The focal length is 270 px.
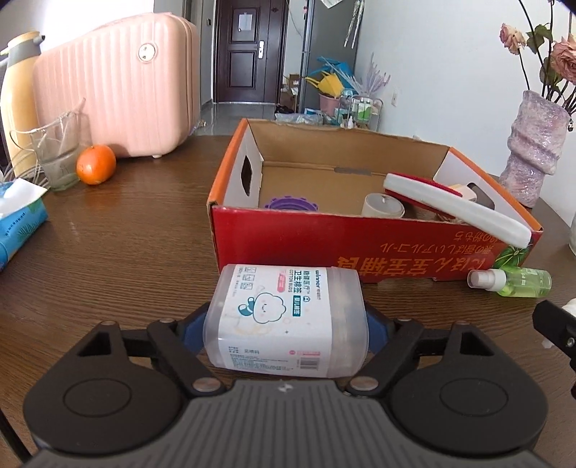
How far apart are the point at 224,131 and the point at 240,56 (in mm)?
1892

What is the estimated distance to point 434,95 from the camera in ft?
3.486

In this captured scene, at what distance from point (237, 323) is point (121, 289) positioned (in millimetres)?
132

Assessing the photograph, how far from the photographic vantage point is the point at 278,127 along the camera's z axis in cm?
34.4

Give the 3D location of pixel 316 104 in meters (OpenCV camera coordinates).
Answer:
(0.312, -1.432, 2.580)

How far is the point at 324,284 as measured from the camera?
13.7 cm

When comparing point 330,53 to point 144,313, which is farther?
point 330,53

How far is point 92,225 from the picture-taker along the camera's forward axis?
24.7 cm

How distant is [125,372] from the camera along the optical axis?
5.6 centimetres

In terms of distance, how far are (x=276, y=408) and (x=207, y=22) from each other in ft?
14.952

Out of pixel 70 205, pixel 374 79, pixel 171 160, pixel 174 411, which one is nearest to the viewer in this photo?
pixel 174 411

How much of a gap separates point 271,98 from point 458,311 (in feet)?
15.237

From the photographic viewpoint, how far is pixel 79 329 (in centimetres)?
15.3

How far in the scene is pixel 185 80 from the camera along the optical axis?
1.102ft

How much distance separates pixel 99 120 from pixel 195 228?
0.908 ft

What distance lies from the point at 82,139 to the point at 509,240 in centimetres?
53.6

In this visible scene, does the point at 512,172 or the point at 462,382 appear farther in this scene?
the point at 512,172

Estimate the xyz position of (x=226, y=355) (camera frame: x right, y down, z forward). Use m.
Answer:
(-0.028, 0.054, 0.117)

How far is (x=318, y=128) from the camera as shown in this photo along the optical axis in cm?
34.6

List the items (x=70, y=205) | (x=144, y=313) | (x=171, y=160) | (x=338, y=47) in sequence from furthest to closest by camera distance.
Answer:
(x=338, y=47) > (x=171, y=160) > (x=70, y=205) > (x=144, y=313)

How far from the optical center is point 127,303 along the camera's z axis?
0.589 feet

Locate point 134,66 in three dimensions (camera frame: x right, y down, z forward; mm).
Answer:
(-214, -245, 274)
